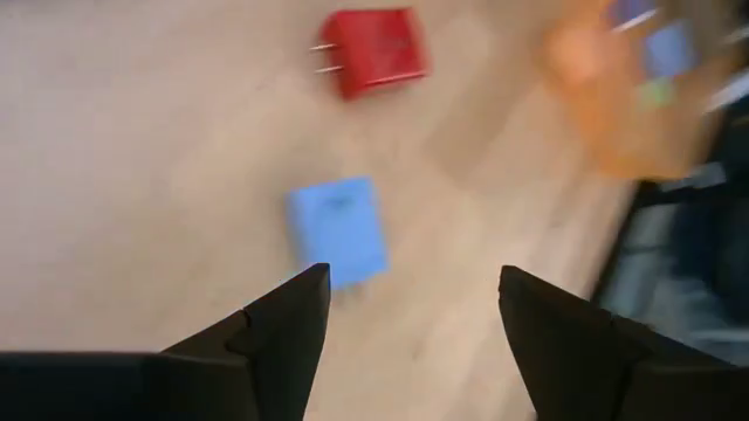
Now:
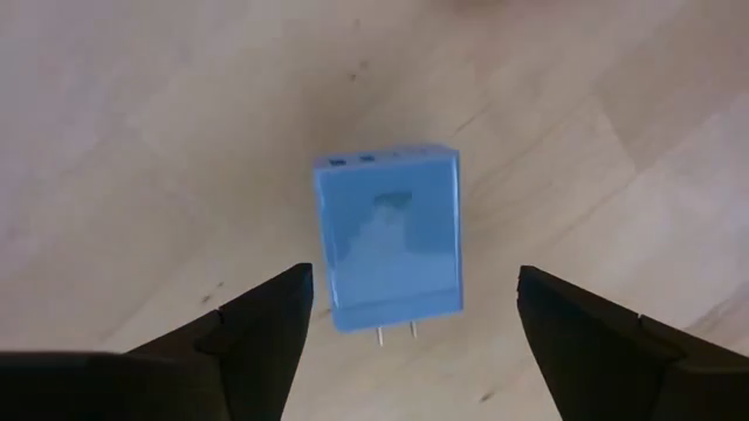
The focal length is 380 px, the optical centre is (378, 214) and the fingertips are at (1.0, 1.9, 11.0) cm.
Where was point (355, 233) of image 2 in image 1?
[323, 226]
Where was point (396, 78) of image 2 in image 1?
[320, 149]
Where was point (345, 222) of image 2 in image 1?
[317, 221]
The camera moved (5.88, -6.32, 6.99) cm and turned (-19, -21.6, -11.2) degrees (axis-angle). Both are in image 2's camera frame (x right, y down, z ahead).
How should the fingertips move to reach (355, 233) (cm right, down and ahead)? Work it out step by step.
Match in image 1: (323, 226)
Lens distortion: small
With the camera's turn undone = (323, 226) rotated by (19, 21.6, 11.2) degrees = (481, 98)
Shift in y = 98 - 233 = -135 px
Pixels from centre = 98 - 214 = -116 px
Depth = (focal length × move down - pixels from centre × move ahead) / shift = (380 × (-6.32) - (-116) × 6.99) / (-135) = (-2401.6 - (-810.84)) / (-135) = -1590.76 / (-135) = 11.8 cm
Right of the camera = (x - centre x) × depth / focal length = (355 - 378) × 11.8 / 380 = -0.7 cm
Down from the camera = (y - centre y) × depth / focal length = (233 - 214) × 11.8 / 380 = 0.6 cm
From the fingertips = (right, down, depth) - fingertips = (-0.7, 0.6, 11.8) - (1.0, 1.9, 11.0) = (-1.7, -1.3, 0.8) cm
Is that point where the fingertips would close? maybe
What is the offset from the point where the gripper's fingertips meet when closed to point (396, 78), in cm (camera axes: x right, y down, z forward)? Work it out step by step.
Match in image 1: (320, 149)
Lens distortion: small
With the camera's turn undone = (320, 149) rotated by (19, 21.6, 11.2) degrees = (498, 5)
Shift in x = 498 - 396 = 102 px
Pixels from centre = 498 - 378 = 120 px
Depth = (focal length × move right - pixels from centre × move ahead) / shift = (380 × 5.88 - 120 × 6.99) / 102 = (2234.4 - 838.8) / 102 = 1395.6 / 102 = 13.7 cm
Right of the camera = (x - centre x) × depth / focal length = (396 - 378) × 13.7 / 380 = 0.6 cm
Down from the camera = (y - centre y) × depth / focal length = (78 - 214) × 13.7 / 380 = -4.9 cm
From the fingertips = (right, down, depth) - fingertips = (0.6, -4.9, 13.7) - (1.0, 1.9, 11.0) = (-0.4, -6.8, 2.7) cm
Is that point where the fingertips would close? no
